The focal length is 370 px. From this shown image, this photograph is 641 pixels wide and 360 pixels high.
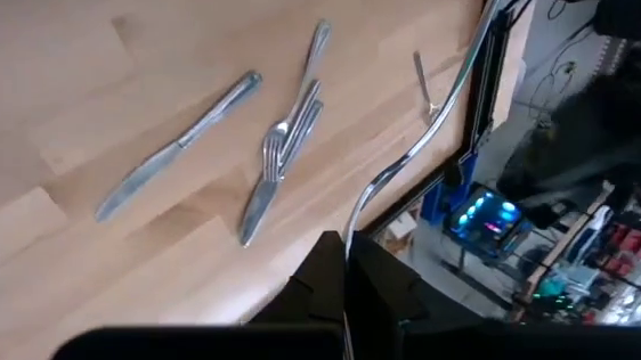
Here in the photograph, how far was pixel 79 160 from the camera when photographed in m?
0.30

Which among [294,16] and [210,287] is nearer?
[294,16]

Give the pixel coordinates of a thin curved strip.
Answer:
(424, 133)

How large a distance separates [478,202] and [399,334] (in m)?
3.55

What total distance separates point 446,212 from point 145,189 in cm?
268.2

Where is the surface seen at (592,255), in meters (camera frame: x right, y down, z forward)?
(2.406, 0.674, 3.351)

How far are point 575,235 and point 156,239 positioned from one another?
12.192ft

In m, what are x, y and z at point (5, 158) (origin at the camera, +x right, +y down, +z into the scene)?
(-0.239, -0.016, 0.266)

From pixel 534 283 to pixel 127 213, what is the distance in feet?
11.48

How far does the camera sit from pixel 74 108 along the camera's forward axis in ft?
0.93

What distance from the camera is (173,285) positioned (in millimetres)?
440

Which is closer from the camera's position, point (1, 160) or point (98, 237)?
point (1, 160)

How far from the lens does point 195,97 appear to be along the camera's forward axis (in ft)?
1.15

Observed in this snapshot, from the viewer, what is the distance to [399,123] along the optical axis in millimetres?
616

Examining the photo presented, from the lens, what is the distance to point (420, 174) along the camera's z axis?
0.75 metres

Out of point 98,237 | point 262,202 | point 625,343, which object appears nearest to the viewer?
point 625,343

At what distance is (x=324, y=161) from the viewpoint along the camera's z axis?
1.732 feet

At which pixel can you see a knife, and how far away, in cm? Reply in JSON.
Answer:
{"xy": [180, 145], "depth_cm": 36.1}

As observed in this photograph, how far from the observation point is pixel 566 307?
324.7cm
